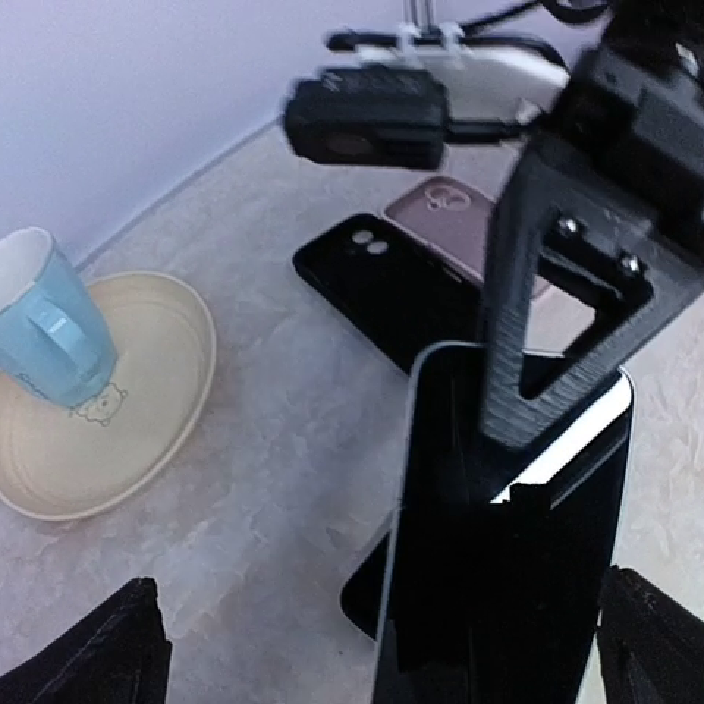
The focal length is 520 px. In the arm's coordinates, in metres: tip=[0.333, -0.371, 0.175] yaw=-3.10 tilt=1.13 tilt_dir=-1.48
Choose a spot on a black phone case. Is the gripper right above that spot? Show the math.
Black phone case: at (399, 294)
Spot straight below the gripper: (402, 642)
Gap right in the image ≈ 0.003 m
Gap up in the image ≈ 0.230 m
Image right, in the arm's axes = (cos(yaw), sin(yaw)) = (cos(-3.10), sin(-3.10)) = (-0.999, -0.042)
Image up, in the arm's axes = (-sin(yaw), cos(yaw)) = (0.042, -0.999)
Move = gap right · image right + gap up · image up = 0.003 · (-0.999, -0.042) + 0.230 · (0.042, -0.999) = (0.007, -0.230) m
New position = tip + move = (0.333, -0.371) + (0.007, -0.230) = (0.340, -0.601) m
Distance to move = √(0.007² + (-0.230)²) = 0.230 m
Lined up (within 0.02 m)? 0.230 ≥ 0.02, so no
